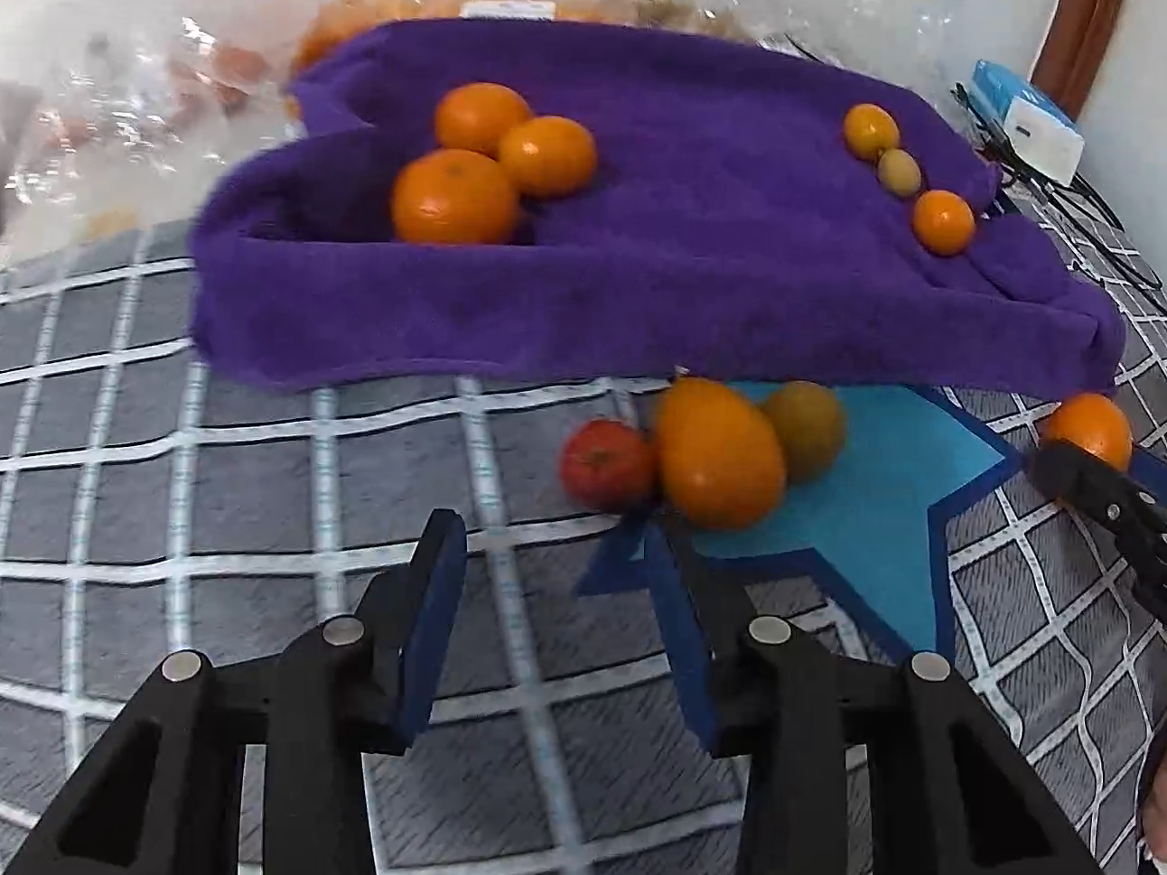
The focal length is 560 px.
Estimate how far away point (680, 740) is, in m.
0.101
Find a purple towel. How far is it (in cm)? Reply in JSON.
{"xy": [726, 244], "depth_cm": 19.4}
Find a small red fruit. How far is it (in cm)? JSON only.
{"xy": [606, 464], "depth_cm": 12.5}
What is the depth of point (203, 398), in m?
0.144
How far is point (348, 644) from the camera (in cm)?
7.2
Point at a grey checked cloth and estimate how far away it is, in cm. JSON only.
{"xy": [89, 505], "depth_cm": 12.0}
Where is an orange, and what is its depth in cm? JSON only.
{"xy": [455, 195], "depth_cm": 15.8}
